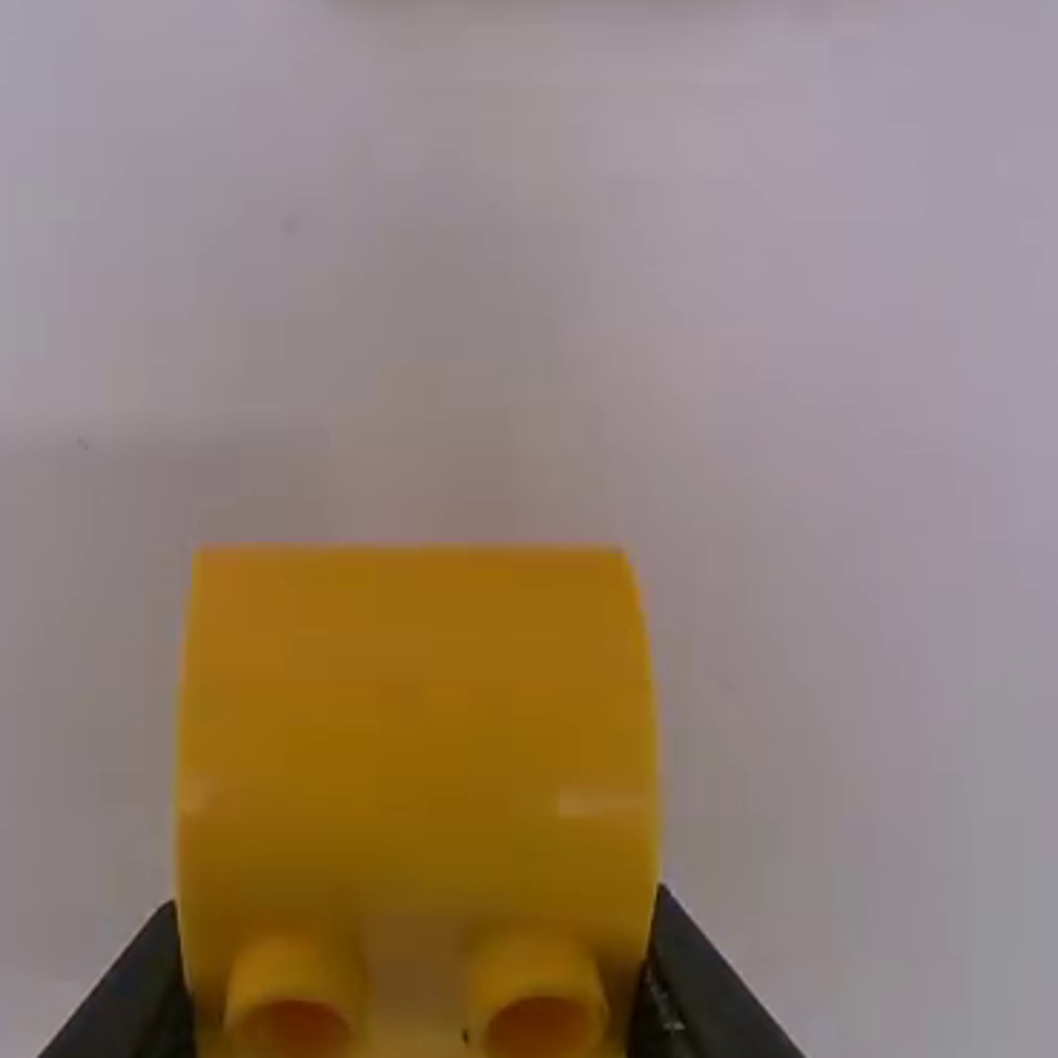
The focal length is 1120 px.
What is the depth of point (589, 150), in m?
0.102
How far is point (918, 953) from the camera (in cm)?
12.7
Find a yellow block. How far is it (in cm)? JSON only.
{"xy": [417, 729], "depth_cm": 7.7}
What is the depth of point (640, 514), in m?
0.112
